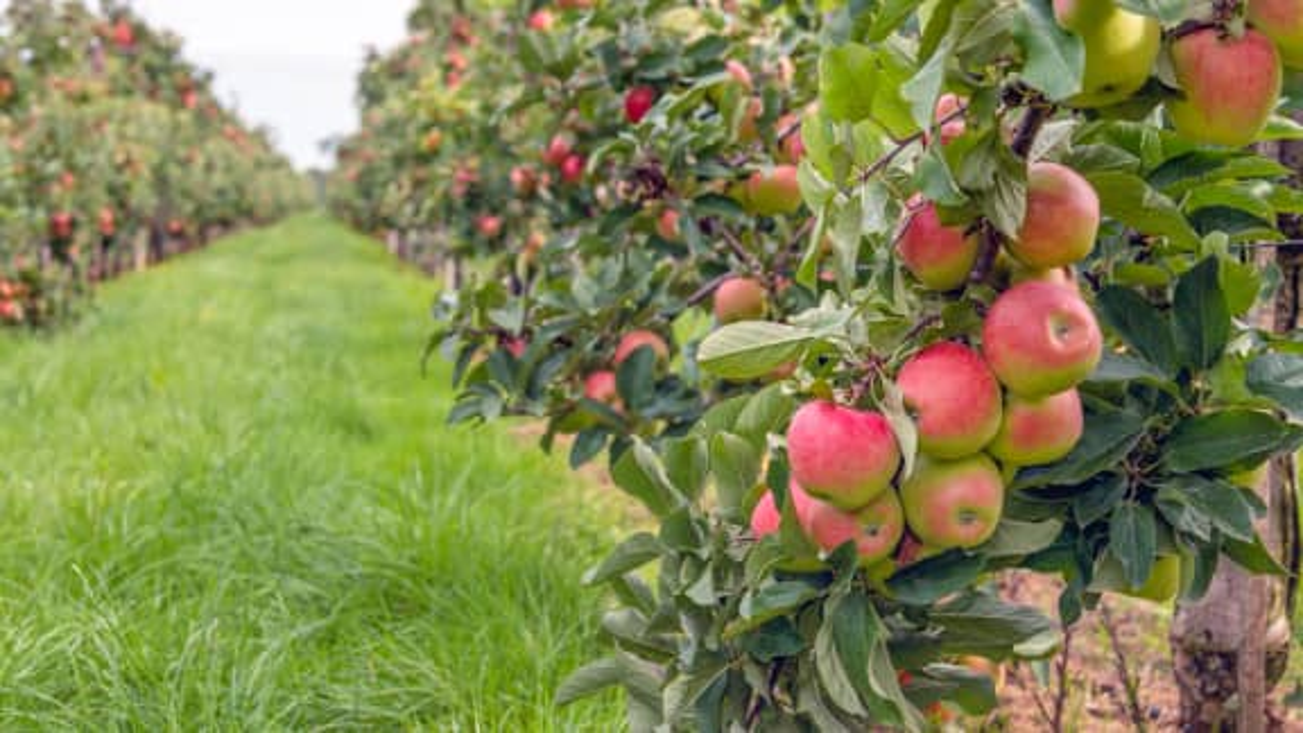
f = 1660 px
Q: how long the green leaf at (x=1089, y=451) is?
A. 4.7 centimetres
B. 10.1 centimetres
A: B
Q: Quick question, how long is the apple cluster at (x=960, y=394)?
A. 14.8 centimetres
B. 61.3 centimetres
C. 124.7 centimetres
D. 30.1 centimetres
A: D
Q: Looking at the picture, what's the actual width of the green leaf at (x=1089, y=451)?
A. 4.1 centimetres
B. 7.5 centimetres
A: A
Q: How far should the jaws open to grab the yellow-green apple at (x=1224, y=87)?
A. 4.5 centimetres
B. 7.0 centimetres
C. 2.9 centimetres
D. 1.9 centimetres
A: B
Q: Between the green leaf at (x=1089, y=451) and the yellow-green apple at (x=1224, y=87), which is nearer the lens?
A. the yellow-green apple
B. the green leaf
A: A
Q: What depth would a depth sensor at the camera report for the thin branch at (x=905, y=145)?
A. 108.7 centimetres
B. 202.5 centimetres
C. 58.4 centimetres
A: A
